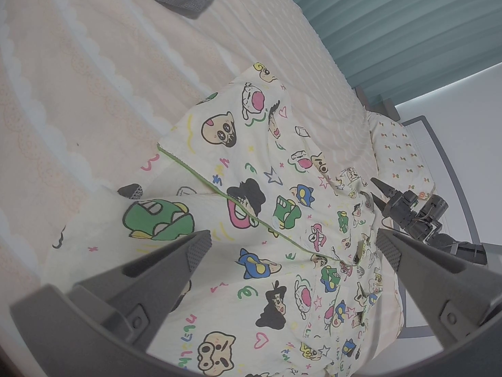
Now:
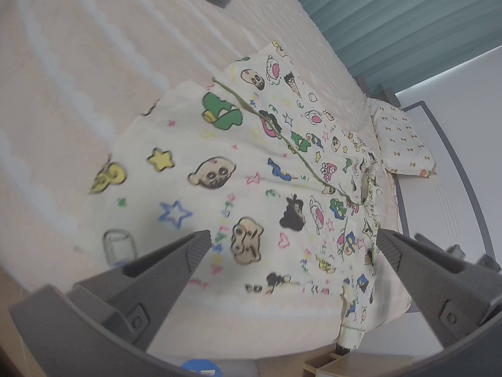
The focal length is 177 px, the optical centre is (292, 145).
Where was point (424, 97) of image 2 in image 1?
[425, 112]
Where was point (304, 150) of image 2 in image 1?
[290, 227]
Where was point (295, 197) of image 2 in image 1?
[277, 284]
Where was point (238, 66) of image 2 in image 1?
[199, 114]
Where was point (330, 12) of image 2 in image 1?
[330, 18]
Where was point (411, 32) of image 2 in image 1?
[415, 43]
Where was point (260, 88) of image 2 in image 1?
[231, 144]
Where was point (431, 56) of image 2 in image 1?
[434, 69]
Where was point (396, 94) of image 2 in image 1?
[396, 106]
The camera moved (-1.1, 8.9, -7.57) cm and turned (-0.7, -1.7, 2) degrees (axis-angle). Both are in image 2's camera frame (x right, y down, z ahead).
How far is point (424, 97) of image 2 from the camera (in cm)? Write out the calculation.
Same point in image 1: (425, 112)
Lens distortion: too large to triangulate
Depth by eye ≈ 138.5 cm
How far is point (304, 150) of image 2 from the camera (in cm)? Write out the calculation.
Same point in image 1: (290, 227)
Lens distortion: small
Without the rotation = (290, 227) rotated by (0.7, 1.7, -2) degrees = (298, 224)
Disparity in y = 224 − 150 = 74 px
Pixels from centre = 224 − 145 = 79 px
Depth = (focal length × move down − pixels from centre × move ahead) ÷ disparity = (177 × 8.9 − 79 × (-7.57)) ÷ 74 = (1575.3 − (-598.03)) ÷ 74 = 2173.33 ÷ 74 = 29.4 cm
